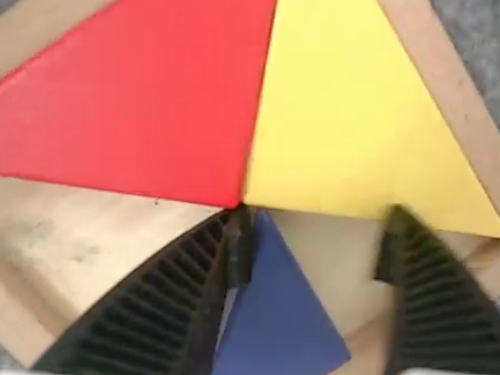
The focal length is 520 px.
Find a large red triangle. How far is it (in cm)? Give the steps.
Position in the image: (133, 104)
Opposite edges: (98, 13), (233, 205)
Size in the image = √((233 − 98)² + (205 − 13)²) = 235 px
Actual size ≈ 4.9 cm
Depth = focal length × actual size ÷ size in the image = 520 × 4.9 ÷ 235 = 10.8 cm
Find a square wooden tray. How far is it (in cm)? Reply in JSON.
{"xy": [434, 24], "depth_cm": 11.7}
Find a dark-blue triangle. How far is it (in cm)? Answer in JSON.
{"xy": [271, 324], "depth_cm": 13.3}
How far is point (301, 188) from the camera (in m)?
0.12
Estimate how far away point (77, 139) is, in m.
0.11
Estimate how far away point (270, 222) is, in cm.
12.6
